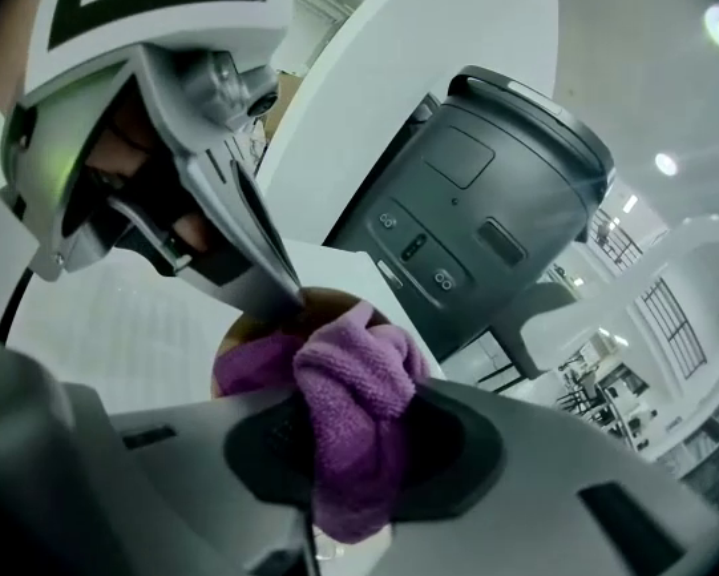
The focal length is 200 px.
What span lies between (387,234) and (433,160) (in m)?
0.232

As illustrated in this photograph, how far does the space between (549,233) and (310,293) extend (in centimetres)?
50.0

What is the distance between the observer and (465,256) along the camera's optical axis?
0.423 metres

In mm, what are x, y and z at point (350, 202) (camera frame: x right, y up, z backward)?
(-31, 271, -605)

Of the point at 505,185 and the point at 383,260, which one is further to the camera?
the point at 383,260

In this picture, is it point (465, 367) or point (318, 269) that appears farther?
point (465, 367)

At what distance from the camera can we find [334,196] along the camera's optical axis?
1.737 feet

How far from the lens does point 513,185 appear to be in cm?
33.5

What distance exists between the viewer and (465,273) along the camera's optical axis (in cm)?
43.1

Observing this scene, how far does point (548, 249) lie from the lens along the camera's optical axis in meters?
0.338

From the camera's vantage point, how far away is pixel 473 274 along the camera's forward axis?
422mm

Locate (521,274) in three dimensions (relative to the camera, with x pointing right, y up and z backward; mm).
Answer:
(361, 25, -372)

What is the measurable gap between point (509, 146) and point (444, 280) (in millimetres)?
349

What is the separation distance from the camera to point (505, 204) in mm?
353

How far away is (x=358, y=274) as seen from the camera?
0.353 m

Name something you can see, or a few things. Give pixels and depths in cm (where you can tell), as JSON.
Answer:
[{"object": "small brown bowl", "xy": [328, 303], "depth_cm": 12.4}, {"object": "cloth", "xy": [354, 383]}]

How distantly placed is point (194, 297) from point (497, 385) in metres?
1.858
